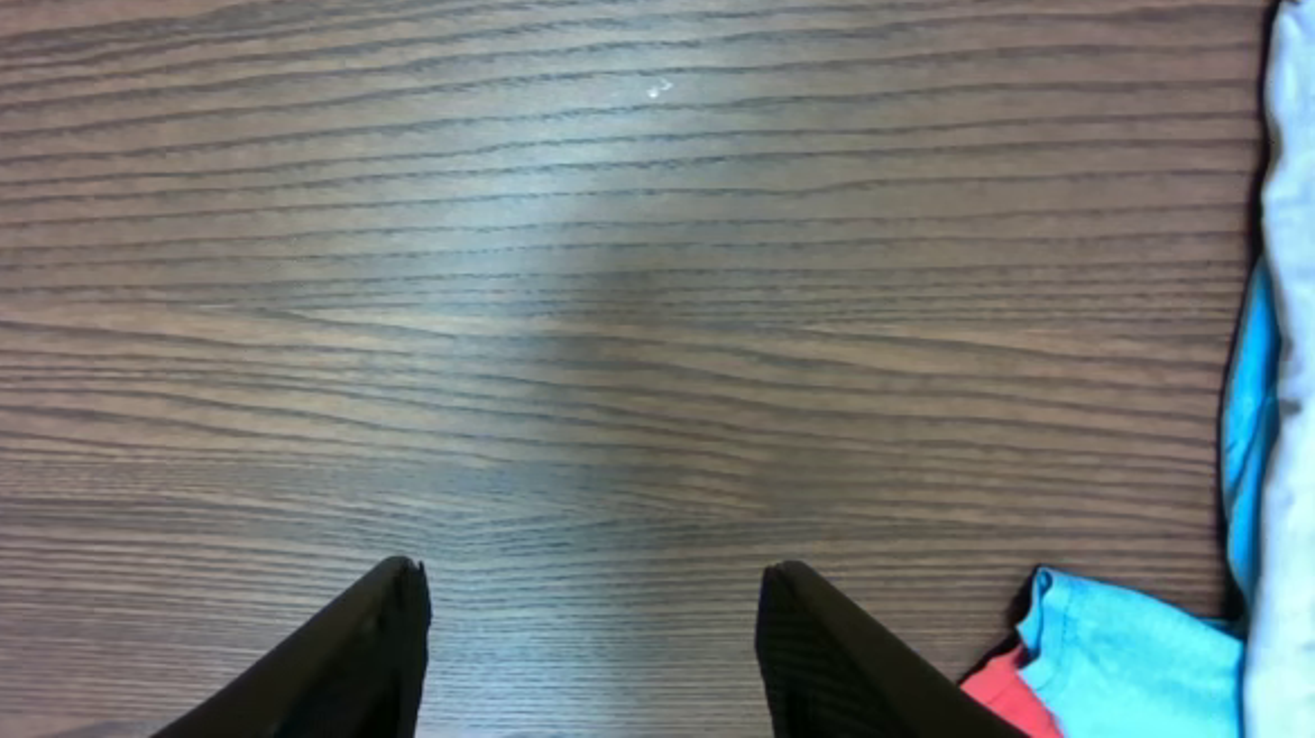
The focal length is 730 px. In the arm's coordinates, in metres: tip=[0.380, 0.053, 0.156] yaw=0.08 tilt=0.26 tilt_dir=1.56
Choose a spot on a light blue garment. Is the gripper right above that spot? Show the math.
Light blue garment: pixel (1132, 669)
Spot straight below the gripper: (581, 352)
Gap right in the picture ≈ 0.200 m
Gap up in the picture ≈ -0.112 m
Picture right, in the arm's axes = (cos(yaw), sin(yaw)) = (cos(0.08), sin(0.08)) = (0.997, 0.080)
Picture up, in the arm's axes = (-sin(yaw), cos(yaw)) = (-0.080, 0.997)
Move = gap right × picture right + gap up × picture up = 0.200 × (0.997, 0.080) + (-0.112) × (-0.080, 0.997) = (0.208, -0.096) m
Target = tip + move = (0.380, 0.053) + (0.208, -0.096) = (0.588, -0.043) m
Distance to move = √(0.208² + (-0.096)²) = 0.229 m
Lined up (within 0.02 m)? 0.229 ≥ 0.02, so no
